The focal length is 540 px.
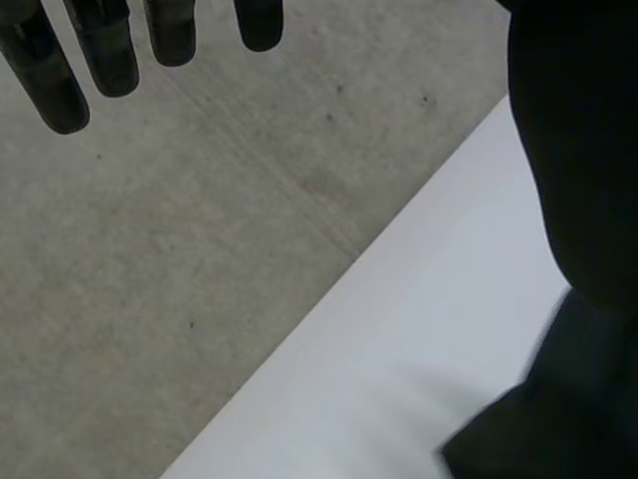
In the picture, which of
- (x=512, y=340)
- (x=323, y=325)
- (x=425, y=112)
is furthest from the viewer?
(x=425, y=112)

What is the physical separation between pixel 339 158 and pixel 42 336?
422 mm

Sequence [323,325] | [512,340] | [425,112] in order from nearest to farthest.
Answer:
[512,340] → [323,325] → [425,112]

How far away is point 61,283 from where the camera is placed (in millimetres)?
602

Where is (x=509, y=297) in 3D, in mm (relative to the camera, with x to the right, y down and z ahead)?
(128, 39, 371)

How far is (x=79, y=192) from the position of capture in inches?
23.83

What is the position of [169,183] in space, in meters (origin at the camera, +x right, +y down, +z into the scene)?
(-0.181, -0.068, 0.634)

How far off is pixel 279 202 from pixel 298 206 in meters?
0.025

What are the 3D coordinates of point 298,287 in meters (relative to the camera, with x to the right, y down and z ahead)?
(-0.027, 0.062, 0.682)

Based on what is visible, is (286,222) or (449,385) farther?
(286,222)

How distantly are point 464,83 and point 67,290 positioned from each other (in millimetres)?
576

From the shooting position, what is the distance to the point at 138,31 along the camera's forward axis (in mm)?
618

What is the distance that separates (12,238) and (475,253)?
1.636 feet

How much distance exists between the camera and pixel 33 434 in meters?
0.597

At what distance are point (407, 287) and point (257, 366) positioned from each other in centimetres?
25.6

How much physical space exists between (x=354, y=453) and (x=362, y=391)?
6.4 centimetres

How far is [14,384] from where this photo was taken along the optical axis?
1.934 ft

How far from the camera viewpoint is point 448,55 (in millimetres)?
732

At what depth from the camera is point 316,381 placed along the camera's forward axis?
498 mm

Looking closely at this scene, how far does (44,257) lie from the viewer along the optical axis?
596mm

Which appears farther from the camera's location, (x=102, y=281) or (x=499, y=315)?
(x=102, y=281)

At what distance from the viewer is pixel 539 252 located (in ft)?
1.258
